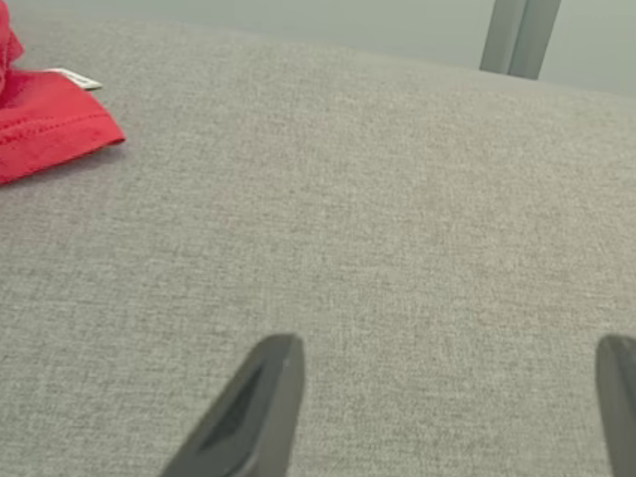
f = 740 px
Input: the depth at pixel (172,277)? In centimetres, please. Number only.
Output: 25.0
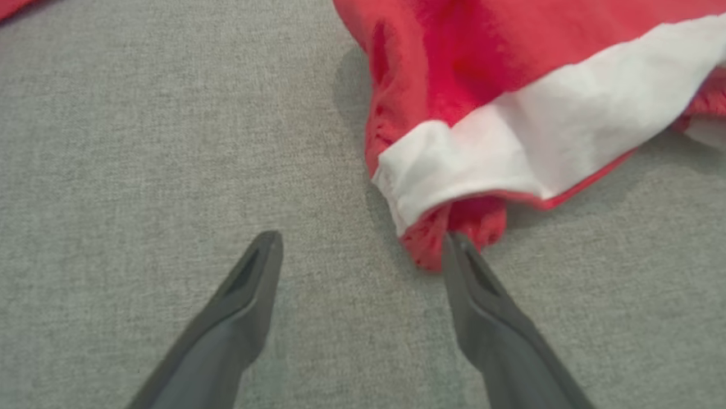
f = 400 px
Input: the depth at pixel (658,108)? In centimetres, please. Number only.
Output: 11.8
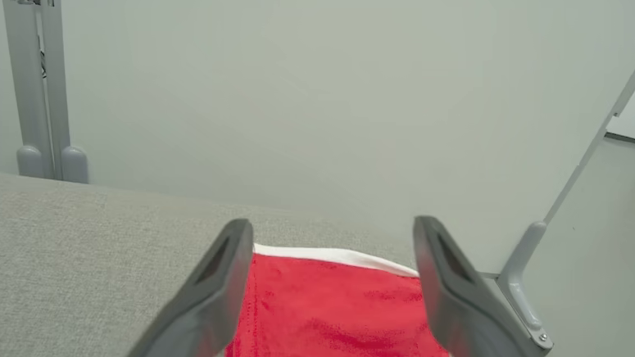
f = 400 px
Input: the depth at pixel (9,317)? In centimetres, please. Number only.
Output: 24.7
